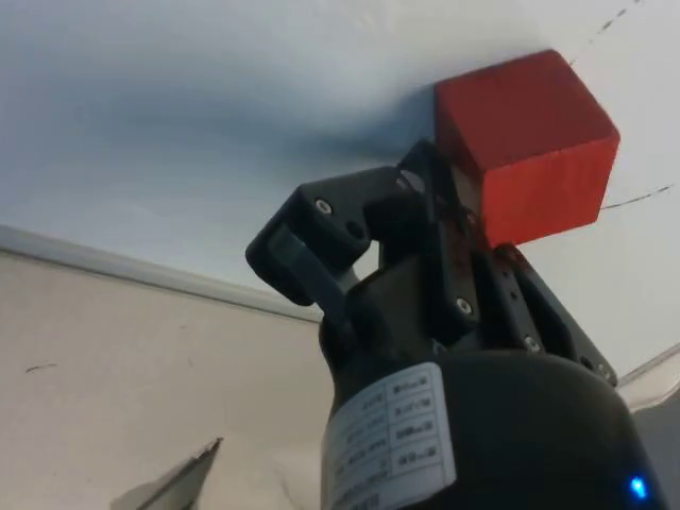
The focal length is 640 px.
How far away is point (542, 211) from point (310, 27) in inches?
3.94

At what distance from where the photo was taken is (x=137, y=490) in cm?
47.9

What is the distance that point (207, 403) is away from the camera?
1.343 feet

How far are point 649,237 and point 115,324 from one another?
0.986ft

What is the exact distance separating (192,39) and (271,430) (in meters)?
0.32

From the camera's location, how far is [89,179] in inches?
9.58

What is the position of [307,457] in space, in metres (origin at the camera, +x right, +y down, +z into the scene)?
(-0.028, 0.153, 0.520)

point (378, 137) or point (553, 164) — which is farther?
point (378, 137)

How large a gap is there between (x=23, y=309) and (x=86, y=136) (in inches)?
4.31

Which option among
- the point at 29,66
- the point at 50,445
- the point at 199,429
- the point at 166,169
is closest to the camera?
the point at 29,66

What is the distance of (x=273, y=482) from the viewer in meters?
0.54

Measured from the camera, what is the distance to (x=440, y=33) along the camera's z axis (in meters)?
0.23

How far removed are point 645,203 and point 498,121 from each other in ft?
0.56

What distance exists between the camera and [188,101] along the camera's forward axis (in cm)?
22.7

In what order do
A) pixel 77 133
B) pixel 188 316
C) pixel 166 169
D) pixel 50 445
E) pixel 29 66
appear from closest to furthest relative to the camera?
pixel 29 66, pixel 77 133, pixel 166 169, pixel 188 316, pixel 50 445

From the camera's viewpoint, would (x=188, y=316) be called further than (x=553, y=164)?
Yes

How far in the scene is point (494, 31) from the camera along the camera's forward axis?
0.23m

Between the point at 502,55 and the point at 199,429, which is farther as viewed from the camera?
the point at 199,429

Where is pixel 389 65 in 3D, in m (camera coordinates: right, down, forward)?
(0.017, -0.073, 0.236)

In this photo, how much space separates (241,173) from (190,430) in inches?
9.24

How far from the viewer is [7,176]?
0.766 feet

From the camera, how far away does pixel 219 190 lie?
10.40 inches

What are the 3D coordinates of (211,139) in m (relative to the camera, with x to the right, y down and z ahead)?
(-0.049, -0.048, 0.243)
